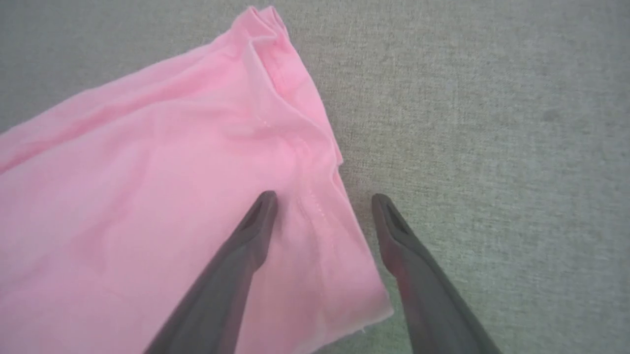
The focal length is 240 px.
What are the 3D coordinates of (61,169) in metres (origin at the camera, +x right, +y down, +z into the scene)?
(-0.132, -0.003, 0.121)

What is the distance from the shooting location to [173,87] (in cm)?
12.5

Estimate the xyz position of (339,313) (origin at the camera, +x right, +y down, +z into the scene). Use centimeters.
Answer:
(1.0, 5.5, 9.6)

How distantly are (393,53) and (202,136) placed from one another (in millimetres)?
104

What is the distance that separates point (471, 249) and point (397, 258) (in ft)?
0.148

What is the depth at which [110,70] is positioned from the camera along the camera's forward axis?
0.146 meters

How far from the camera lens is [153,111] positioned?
12.1 cm

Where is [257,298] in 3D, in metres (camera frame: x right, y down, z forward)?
(-0.024, 0.052, 0.102)

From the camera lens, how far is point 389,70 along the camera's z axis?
0.394ft

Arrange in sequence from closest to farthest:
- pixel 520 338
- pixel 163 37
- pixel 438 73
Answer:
pixel 520 338, pixel 438 73, pixel 163 37

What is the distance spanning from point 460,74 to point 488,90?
0.047 ft

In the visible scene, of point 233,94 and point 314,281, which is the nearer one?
point 314,281

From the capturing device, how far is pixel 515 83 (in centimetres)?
11.0

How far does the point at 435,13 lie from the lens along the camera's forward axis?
0.410 ft

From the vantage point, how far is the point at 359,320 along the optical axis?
95 mm

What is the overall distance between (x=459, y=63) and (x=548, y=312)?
0.114 meters

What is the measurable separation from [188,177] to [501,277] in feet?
0.471

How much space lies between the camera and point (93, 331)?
106 millimetres

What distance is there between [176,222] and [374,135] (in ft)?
0.331

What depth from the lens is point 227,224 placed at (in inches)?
4.29

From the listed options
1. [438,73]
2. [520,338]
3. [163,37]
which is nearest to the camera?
[520,338]

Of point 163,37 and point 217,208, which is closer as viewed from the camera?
point 217,208
